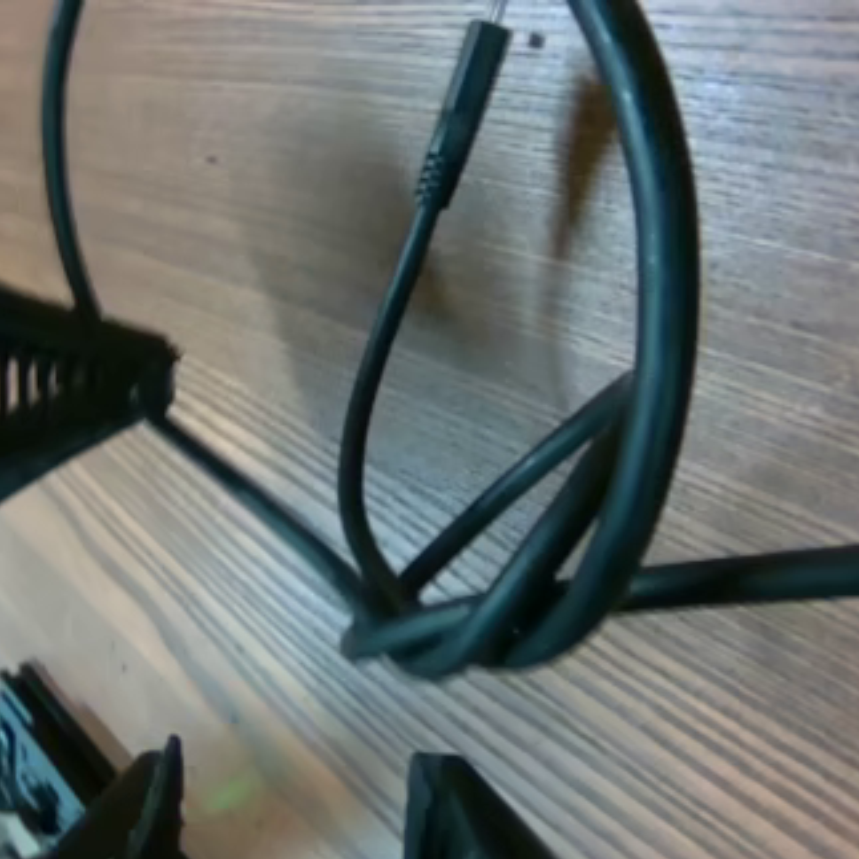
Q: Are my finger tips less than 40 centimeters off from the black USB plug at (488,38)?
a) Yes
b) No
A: a) Yes
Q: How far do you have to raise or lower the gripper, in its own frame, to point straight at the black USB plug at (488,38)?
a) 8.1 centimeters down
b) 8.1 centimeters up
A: b) 8.1 centimeters up
